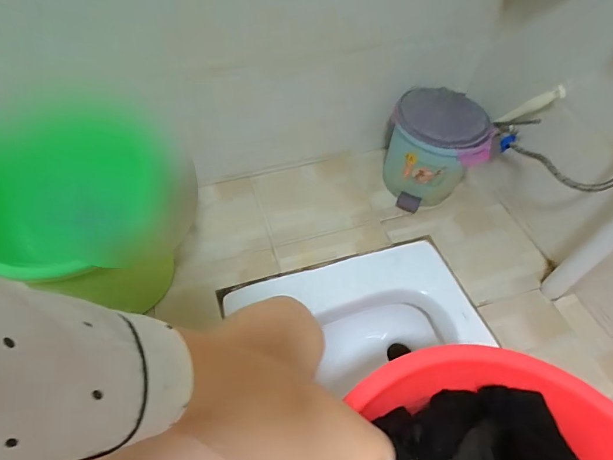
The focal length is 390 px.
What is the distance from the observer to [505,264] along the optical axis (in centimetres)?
99.9

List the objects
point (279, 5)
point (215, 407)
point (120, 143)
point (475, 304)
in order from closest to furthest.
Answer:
point (215, 407) < point (120, 143) < point (279, 5) < point (475, 304)

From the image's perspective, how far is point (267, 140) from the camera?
1357 millimetres

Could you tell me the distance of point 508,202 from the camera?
105.3 centimetres

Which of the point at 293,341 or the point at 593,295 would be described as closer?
the point at 293,341

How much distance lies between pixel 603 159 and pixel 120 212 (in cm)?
97.6

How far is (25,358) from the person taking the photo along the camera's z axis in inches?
7.54

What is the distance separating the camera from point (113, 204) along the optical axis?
0.699 metres

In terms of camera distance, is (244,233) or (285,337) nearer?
(285,337)

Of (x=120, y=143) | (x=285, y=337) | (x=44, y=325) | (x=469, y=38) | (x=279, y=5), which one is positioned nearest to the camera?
(x=44, y=325)

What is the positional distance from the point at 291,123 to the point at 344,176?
279 millimetres

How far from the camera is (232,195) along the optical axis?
1.075m

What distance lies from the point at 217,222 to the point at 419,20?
0.783 meters

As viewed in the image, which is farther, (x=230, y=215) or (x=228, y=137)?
(x=228, y=137)

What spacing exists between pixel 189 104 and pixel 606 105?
1.007 m

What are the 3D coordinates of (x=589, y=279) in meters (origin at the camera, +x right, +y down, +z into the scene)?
(0.690, 0.121, 0.970)

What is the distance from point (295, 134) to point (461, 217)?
587 mm

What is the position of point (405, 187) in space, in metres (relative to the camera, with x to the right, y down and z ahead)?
(0.264, -0.114, 1.061)

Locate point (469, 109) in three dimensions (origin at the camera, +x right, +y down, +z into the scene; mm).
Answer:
(398, -294, 965)

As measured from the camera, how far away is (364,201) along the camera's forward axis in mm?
1097

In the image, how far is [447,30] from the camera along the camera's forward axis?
116.9cm

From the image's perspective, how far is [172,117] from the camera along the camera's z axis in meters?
1.202

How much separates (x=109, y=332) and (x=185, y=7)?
786mm
